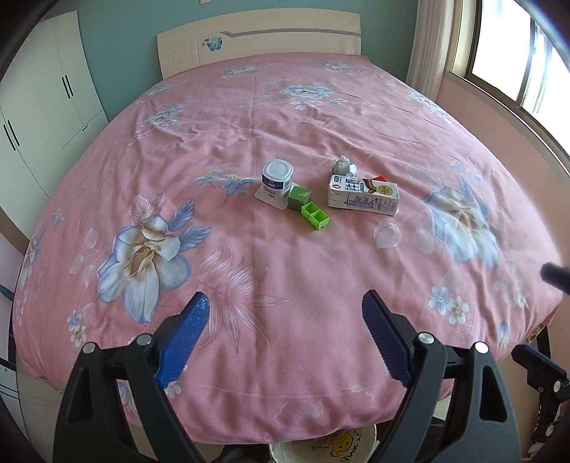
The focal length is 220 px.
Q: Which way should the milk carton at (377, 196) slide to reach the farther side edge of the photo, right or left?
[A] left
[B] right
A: A
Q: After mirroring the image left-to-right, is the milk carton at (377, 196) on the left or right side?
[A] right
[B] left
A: B
